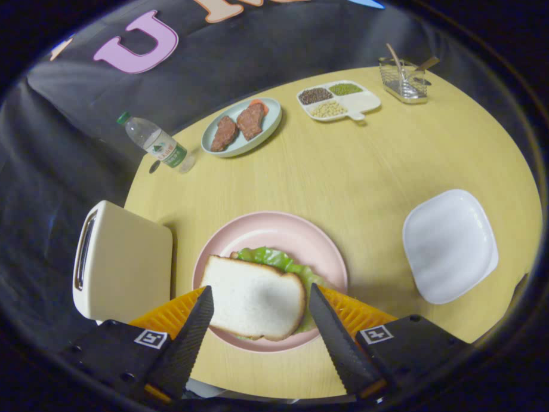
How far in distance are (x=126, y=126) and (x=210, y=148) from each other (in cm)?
21.0

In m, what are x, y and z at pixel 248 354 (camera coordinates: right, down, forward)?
(-0.032, 0.235, 0.193)

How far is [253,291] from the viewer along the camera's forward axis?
199mm

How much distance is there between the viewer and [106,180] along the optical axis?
23.73 inches

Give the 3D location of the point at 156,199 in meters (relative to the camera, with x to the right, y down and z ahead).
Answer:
(-0.310, -0.024, 0.451)

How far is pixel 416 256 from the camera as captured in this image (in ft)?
0.592

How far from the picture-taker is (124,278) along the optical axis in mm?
204

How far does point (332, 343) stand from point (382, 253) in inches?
6.36

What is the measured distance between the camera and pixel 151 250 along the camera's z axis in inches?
10.87

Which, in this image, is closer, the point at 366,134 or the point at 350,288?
the point at 350,288

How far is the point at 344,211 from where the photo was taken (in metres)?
0.254

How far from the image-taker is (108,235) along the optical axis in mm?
203

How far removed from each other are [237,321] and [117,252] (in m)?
0.202

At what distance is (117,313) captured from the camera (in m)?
0.165

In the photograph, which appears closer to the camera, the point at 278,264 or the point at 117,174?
the point at 278,264

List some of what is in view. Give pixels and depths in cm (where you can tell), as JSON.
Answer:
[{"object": "pink plate", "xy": [288, 229], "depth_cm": 25.4}, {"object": "white square tray", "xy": [449, 244]}, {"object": "round wooden table", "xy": [354, 169], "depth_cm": 27.8}, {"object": "water bottle", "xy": [156, 142]}, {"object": "cream toaster", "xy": [122, 262], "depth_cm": 21.3}, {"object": "leafy greens", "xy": [277, 259], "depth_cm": 22.5}]

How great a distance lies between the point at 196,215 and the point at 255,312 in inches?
9.49

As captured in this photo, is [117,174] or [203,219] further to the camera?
[117,174]
